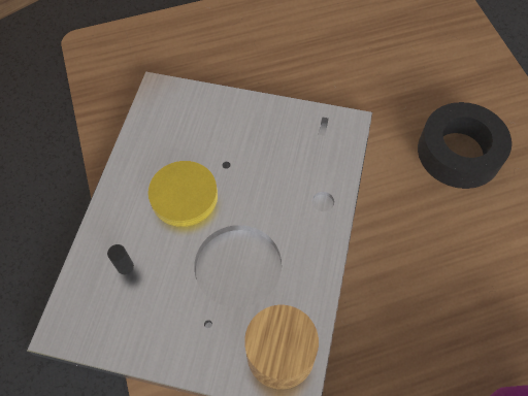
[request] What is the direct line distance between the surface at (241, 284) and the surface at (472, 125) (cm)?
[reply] 18.9
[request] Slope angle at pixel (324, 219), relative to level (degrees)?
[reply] 0
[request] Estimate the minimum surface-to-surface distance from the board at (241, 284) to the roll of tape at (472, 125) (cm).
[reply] 3.5
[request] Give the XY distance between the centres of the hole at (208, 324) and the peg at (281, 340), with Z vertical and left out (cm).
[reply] 4.4
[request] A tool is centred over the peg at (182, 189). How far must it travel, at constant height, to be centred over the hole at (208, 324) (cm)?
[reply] 8.5
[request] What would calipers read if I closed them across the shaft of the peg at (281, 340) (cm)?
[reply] 3.8
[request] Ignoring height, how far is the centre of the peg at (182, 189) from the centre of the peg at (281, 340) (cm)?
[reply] 11.6
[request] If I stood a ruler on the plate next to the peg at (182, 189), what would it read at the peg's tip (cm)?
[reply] 0.8
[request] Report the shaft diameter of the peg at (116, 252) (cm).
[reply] 1.0
